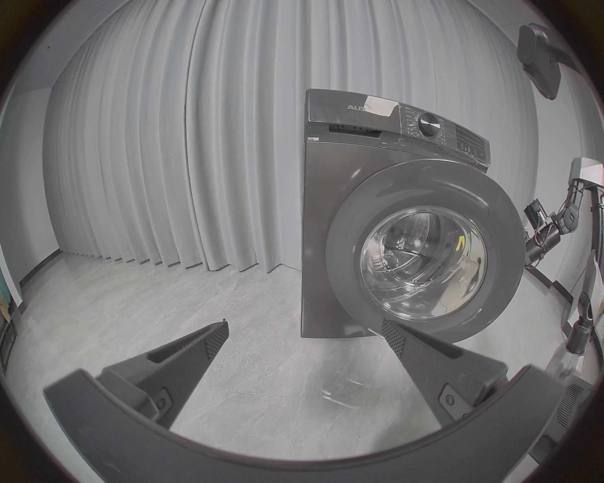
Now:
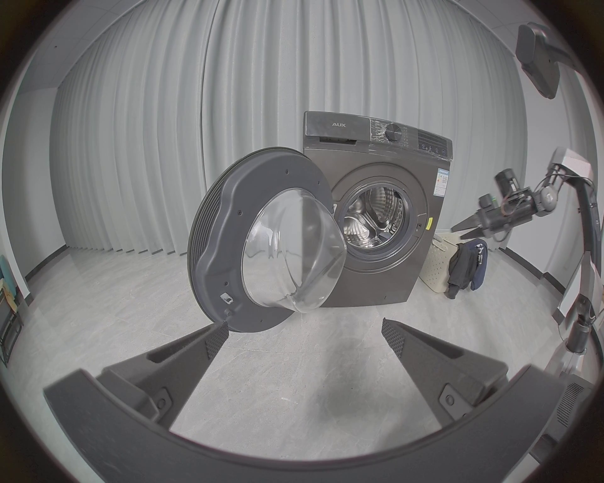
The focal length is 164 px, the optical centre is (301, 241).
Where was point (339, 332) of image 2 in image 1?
[346, 370]
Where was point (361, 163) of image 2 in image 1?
[387, 164]
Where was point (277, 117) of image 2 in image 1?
[274, 109]
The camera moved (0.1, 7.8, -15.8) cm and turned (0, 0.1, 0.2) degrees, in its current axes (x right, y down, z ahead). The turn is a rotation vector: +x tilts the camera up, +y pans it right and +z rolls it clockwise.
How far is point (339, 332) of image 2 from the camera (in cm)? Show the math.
Match in image 1: (346, 370)
Lens distortion: too large to triangulate
Depth: about 66.8 cm
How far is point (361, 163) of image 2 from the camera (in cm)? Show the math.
Match in image 1: (387, 164)
Lens distortion: too large to triangulate
Depth: about 49.4 cm
